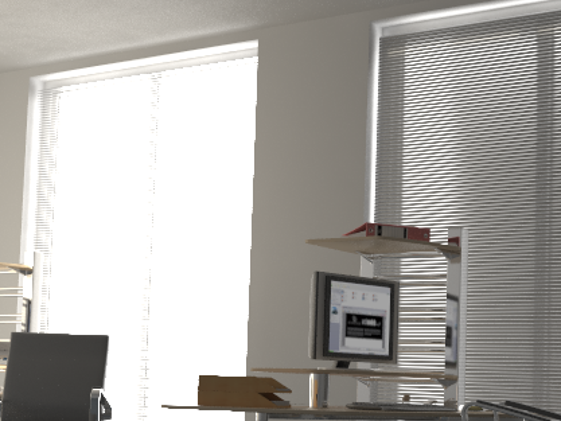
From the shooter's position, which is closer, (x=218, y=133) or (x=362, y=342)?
(x=362, y=342)

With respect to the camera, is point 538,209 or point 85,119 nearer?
point 538,209

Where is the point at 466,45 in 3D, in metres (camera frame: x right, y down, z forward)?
(1.03, -0.91, 6.63)

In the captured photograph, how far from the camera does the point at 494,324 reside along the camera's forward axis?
6.27 metres

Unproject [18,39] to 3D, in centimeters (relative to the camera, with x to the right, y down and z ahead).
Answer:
(-168, -109, 788)

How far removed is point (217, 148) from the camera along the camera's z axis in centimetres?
772

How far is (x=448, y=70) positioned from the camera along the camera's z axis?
6660 mm

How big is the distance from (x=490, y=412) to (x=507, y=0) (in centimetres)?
249

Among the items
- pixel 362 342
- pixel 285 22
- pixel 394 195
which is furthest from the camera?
pixel 285 22

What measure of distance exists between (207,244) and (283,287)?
2.69 ft

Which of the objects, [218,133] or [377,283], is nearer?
[377,283]

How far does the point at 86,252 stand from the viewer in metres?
8.14

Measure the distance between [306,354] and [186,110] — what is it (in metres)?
1.88

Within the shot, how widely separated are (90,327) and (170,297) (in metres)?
0.72

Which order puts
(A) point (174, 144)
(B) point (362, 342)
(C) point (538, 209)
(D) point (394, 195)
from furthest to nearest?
(A) point (174, 144) → (D) point (394, 195) → (C) point (538, 209) → (B) point (362, 342)

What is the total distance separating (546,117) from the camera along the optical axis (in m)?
6.26

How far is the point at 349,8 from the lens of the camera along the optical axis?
22.8 ft

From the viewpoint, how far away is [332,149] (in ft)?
22.8

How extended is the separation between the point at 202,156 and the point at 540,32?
7.98 ft

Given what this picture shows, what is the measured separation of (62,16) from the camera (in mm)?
7356

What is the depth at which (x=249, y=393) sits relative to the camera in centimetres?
444

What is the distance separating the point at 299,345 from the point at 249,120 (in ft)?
5.06

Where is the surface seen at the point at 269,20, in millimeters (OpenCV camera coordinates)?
(-59, -1125, 7233)
